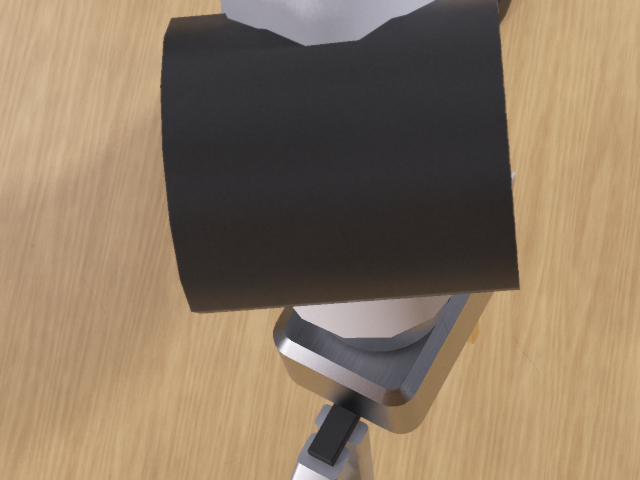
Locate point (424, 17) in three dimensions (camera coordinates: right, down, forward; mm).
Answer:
(27, -57, 597)

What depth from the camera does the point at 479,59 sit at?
0.58m

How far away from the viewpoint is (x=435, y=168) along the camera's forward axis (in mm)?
581

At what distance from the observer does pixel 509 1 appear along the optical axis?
1197 mm

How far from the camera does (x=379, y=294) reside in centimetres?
60.8

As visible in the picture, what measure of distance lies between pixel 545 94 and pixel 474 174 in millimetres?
618

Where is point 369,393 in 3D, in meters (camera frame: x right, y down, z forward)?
(0.015, 0.048, 0.723)

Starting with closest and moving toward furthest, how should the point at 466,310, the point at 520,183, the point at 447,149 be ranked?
the point at 447,149
the point at 466,310
the point at 520,183

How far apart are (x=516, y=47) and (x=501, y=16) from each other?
18mm

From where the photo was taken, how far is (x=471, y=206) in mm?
583

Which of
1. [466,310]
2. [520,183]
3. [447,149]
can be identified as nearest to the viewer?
[447,149]

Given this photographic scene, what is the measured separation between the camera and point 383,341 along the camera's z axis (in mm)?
711

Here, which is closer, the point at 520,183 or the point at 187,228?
the point at 187,228

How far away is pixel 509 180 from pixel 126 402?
24.20 inches

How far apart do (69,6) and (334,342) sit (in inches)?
21.51

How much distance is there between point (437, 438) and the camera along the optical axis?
1149 millimetres

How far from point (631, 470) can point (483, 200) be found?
1.891ft

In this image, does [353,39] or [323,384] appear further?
[323,384]

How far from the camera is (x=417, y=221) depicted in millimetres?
586

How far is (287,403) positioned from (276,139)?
1.928 feet

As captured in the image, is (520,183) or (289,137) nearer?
(289,137)

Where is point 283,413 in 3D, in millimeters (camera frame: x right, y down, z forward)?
(-18, 86, 1160)

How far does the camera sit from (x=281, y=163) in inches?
22.99
